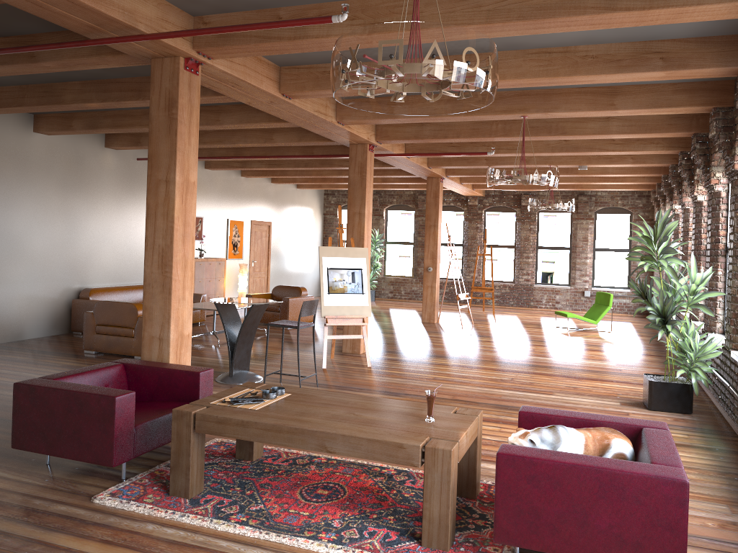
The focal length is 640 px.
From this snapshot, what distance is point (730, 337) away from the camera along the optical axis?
21.0ft

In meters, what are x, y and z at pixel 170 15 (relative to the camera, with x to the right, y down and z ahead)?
(-1.51, -1.77, 4.87)

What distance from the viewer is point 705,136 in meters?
7.81

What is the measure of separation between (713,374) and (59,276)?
9.35 meters

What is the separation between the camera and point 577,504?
3013 millimetres

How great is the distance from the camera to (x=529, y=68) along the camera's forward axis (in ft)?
18.6

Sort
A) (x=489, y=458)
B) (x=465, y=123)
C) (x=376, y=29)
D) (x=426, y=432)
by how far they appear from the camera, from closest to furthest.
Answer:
(x=376, y=29) < (x=426, y=432) < (x=489, y=458) < (x=465, y=123)

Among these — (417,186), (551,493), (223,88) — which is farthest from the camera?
(417,186)

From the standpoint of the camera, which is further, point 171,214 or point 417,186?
point 417,186

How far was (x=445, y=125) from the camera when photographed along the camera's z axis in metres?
8.92

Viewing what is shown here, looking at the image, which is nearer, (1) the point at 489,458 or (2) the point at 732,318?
(1) the point at 489,458

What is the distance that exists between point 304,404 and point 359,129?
5224 mm

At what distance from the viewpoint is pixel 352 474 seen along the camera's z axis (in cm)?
439

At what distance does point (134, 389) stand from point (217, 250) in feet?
31.0

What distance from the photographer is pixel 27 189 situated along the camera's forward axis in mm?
9547

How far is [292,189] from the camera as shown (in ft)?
57.8

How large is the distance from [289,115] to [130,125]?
113 inches

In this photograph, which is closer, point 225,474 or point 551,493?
point 551,493

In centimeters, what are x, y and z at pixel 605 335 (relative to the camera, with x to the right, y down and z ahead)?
(463, 173, 1254)

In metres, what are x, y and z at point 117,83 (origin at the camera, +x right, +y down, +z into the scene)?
(-2.85, -1.86, 7.23)

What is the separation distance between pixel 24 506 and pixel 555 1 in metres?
4.51

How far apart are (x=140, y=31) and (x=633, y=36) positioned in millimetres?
3877

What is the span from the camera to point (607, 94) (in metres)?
6.81
